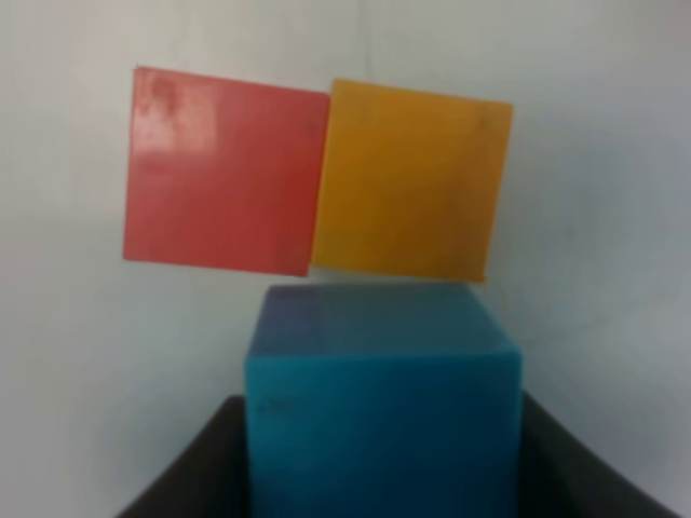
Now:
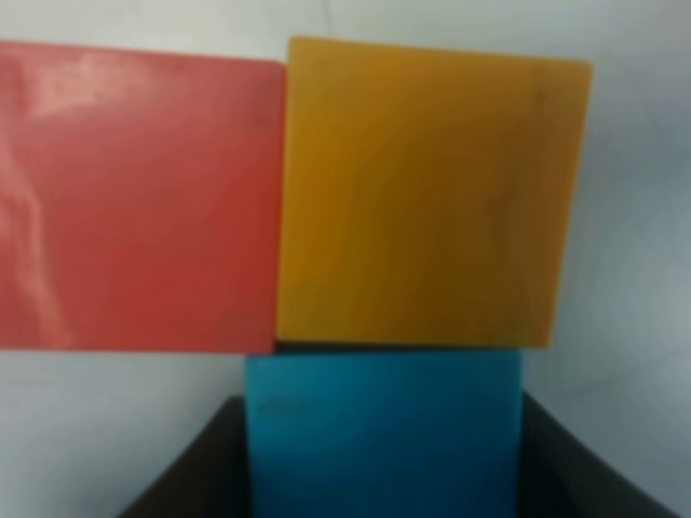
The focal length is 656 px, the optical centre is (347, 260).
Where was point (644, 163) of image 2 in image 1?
[559, 193]
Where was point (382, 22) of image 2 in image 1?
[391, 79]
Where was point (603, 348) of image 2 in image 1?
[523, 321]
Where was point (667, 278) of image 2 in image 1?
[571, 276]
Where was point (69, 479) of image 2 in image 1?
[131, 381]
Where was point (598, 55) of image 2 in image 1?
[533, 117]
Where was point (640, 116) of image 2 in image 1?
[559, 160]
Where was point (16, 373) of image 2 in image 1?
[105, 297]
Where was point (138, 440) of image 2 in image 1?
[186, 356]
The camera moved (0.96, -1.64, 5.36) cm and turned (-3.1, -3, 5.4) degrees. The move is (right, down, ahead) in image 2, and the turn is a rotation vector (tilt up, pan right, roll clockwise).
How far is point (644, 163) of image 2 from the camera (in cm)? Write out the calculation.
Match in image 1: (559, 193)
Lens distortion: small
Without the rotation = (559, 193) rotated by (3.1, 3, -5.4) degrees = (590, 133)
Disparity in x = 590 - 644 = -54 px
Pixels from centre = 590 - 347 = 243 px
Depth = (focal length × move right - pixels from centre × move ahead) / disparity = (656 × 0.96 - 243 × 5.36) / (-54) = (629.76 - 1302.48) / (-54) = -672.72 / (-54) = 12.5 cm
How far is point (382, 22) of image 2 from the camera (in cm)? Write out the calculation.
Match in image 1: (391, 79)
Lens distortion: small
Without the rotation = (391, 79) rotated by (3.1, 3, -5.4) degrees = (407, 34)
Disparity in x = 407 - 382 = 25 px
Pixels from centre = 407 - 347 = 60 px
Depth = (focal length × move right - pixels from centre × move ahead) / disparity = (656 × 0.96 - 60 × 5.36) / 25 = (629.76 - 321.6) / 25 = 308.16 / 25 = 12.3 cm
